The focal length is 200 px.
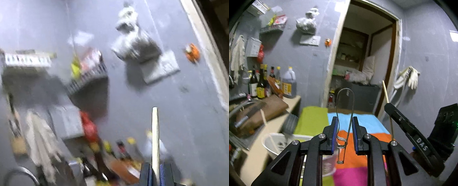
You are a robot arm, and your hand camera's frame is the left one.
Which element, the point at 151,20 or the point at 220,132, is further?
the point at 151,20

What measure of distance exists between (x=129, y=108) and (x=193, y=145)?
1.192 ft

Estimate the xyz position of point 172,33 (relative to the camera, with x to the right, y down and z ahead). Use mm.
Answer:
(238, -261, 810)

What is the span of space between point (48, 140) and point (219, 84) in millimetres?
788

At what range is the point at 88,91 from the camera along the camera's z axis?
3.863ft

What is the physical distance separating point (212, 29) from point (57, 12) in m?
1.019

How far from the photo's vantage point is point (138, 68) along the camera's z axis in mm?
927

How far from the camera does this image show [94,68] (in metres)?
1.005

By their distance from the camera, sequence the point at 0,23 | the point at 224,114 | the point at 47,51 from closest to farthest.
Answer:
the point at 224,114, the point at 0,23, the point at 47,51

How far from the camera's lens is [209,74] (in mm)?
705

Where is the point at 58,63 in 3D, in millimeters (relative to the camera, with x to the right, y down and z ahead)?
(-341, -179, 1170)

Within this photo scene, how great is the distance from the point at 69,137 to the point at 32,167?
0.241 metres

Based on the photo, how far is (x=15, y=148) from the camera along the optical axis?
81.1cm

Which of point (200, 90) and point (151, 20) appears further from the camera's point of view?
point (151, 20)

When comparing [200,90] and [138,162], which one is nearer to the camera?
[200,90]

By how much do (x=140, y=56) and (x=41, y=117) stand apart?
1.862 ft

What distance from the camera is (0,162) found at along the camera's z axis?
2.438ft

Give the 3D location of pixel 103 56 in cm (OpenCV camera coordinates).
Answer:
(-6.3, -19.8, 109.1)

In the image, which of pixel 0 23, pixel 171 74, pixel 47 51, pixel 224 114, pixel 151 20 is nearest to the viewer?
pixel 224 114

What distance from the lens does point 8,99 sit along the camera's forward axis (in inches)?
34.65

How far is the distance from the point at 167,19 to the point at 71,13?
2.537 ft

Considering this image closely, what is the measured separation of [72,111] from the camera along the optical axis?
3.397 feet

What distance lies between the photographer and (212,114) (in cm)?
69.4
